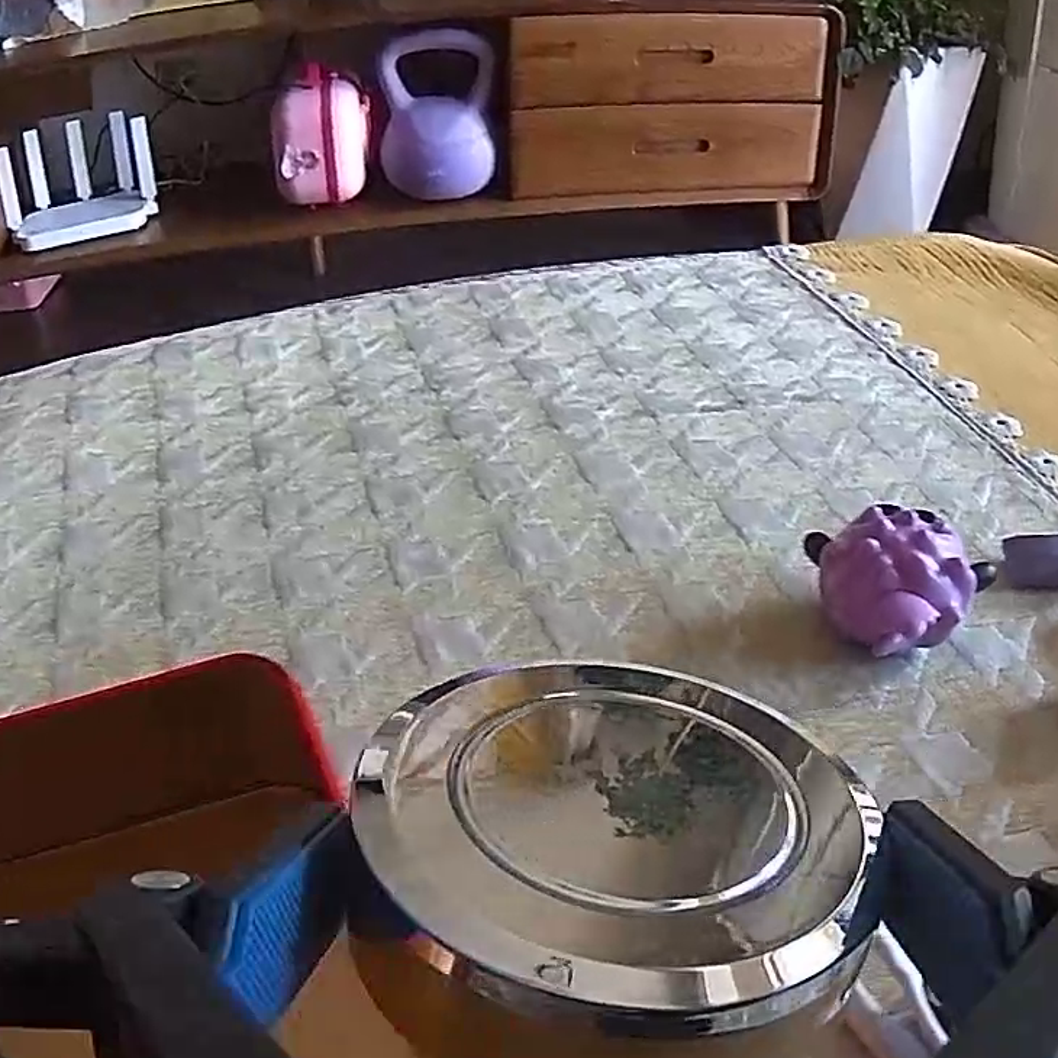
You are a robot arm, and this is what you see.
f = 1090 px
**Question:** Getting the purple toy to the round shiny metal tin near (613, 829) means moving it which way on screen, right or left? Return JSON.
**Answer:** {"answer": "left"}

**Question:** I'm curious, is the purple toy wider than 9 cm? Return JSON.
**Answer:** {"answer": false}

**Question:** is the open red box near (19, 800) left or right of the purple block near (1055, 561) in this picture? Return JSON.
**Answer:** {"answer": "left"}

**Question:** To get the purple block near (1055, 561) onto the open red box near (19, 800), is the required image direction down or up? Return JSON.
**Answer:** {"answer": "down"}

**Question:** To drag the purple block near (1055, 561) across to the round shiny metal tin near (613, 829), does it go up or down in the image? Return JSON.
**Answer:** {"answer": "down"}

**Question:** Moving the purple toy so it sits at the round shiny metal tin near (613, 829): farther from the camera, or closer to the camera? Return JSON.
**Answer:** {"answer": "closer"}

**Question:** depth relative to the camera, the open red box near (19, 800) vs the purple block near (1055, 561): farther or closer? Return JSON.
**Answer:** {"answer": "closer"}

